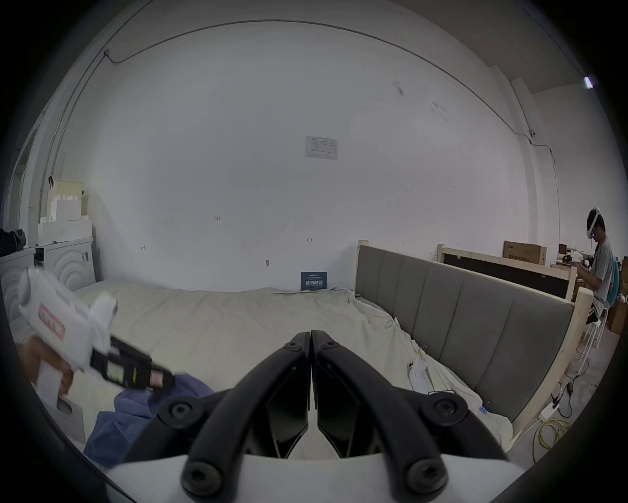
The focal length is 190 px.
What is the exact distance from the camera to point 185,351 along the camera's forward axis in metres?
0.454

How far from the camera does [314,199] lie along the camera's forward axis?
1.173m

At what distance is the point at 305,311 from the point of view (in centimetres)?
83.7

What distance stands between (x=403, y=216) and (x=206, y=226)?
1.401 m

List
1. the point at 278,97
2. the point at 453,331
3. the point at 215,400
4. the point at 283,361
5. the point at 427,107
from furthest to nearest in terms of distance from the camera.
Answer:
the point at 427,107 → the point at 278,97 → the point at 453,331 → the point at 283,361 → the point at 215,400

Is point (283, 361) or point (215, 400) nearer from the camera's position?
point (215, 400)

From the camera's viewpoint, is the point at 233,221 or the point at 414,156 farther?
the point at 414,156

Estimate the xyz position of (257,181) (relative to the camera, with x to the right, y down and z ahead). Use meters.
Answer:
(-0.361, -0.444, 1.093)

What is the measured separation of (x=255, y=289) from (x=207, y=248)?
41.9cm

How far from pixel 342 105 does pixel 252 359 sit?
5.273 feet

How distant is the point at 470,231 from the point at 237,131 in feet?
7.390

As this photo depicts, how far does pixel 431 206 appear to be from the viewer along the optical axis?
1.342 meters

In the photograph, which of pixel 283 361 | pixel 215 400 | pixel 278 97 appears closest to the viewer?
pixel 215 400

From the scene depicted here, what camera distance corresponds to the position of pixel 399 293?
2.255ft

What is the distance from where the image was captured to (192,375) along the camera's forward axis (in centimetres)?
36.7

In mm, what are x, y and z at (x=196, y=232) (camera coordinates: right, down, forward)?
(-772, -127, 1057)

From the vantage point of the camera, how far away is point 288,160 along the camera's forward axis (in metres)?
1.108

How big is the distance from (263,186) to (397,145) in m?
1.077

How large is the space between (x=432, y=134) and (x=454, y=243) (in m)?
1.046

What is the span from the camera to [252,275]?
115.9 cm

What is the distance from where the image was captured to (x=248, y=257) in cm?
114.3

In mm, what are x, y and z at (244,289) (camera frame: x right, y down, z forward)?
(-462, 248, 1157)
